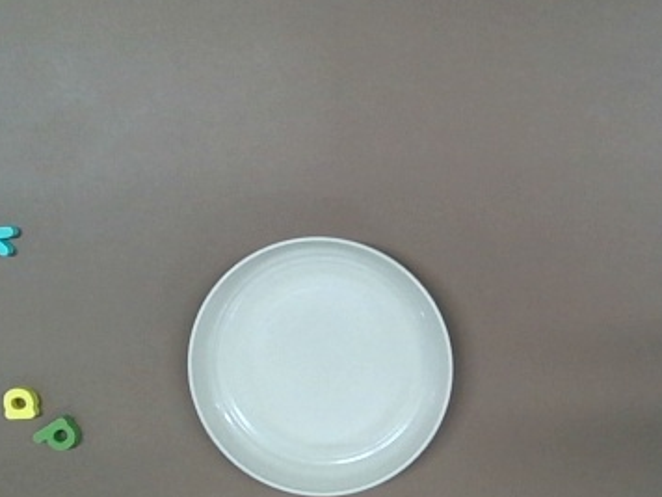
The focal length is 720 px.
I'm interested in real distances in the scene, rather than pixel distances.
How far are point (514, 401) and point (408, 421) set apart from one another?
0.084m

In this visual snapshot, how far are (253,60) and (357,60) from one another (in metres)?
0.078

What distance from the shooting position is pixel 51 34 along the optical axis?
563mm

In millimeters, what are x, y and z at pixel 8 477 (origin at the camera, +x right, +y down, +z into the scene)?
(-260, 186, 598)

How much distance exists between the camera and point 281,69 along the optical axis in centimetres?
54.5

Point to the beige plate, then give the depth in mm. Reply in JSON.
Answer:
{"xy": [320, 365], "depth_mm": 555}

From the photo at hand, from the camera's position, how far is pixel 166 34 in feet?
1.813

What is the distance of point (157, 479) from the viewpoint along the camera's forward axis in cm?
58.4

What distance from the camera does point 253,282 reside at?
1.795 ft

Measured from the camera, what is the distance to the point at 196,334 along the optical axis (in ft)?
1.778

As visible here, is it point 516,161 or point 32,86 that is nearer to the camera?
point 516,161

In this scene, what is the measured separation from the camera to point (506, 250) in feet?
1.759

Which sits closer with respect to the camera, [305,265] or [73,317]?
[305,265]

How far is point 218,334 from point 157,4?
0.249m

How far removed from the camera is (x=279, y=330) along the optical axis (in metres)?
0.555

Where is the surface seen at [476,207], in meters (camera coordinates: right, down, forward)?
(0.110, -0.031, 0.536)

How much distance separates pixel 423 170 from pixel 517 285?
0.113 m
